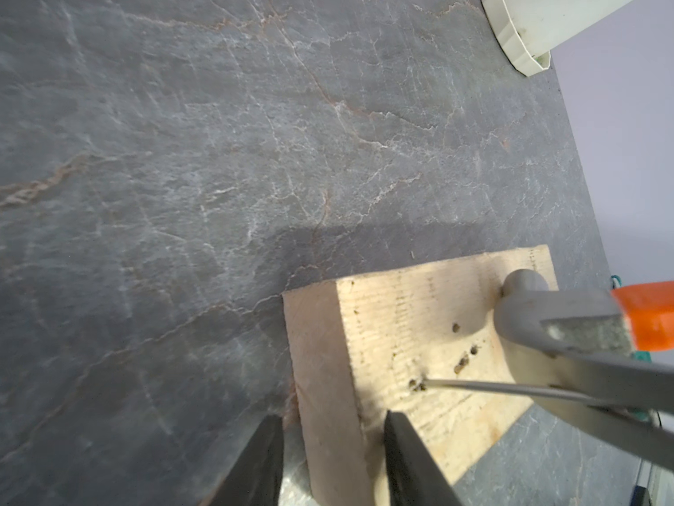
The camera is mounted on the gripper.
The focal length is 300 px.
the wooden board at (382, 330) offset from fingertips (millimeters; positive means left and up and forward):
-19, 21, 21
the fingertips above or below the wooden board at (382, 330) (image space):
below
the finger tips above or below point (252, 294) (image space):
below
